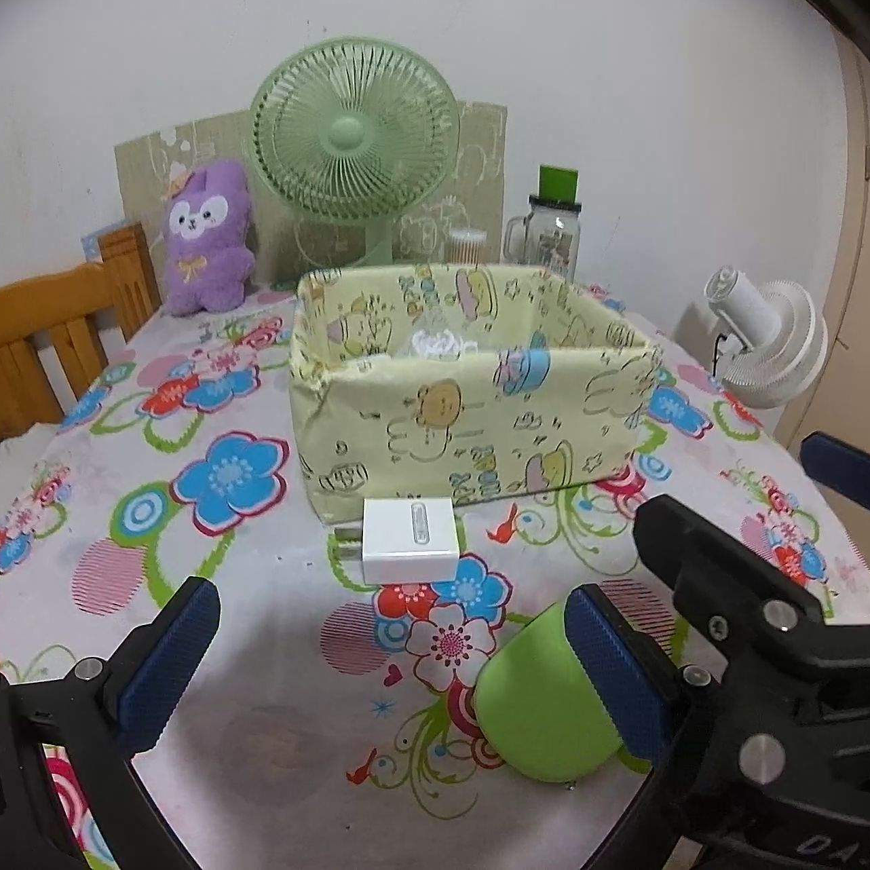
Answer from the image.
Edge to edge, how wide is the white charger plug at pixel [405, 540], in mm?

To grasp the white charger plug at pixel [405, 540], the gripper must open about 42 mm.

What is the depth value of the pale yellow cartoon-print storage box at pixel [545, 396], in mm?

The pale yellow cartoon-print storage box at pixel [545, 396] sits 190 mm from the camera.

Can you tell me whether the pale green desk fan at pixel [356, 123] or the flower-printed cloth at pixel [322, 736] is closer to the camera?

Depth-wise, of the pale green desk fan at pixel [356, 123] and the flower-printed cloth at pixel [322, 736], the nearer is the flower-printed cloth.

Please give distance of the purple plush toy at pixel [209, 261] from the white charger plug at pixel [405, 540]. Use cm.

The vector from the purple plush toy at pixel [209, 261] to the white charger plug at pixel [405, 540] has a length of 46.9 cm.

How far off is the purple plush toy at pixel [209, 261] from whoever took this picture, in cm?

The range from the camera to the purple plush toy at pixel [209, 261] is 46.2 cm.

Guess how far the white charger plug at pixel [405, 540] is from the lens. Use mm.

The camera is separated from the white charger plug at pixel [405, 540] by 193 mm.

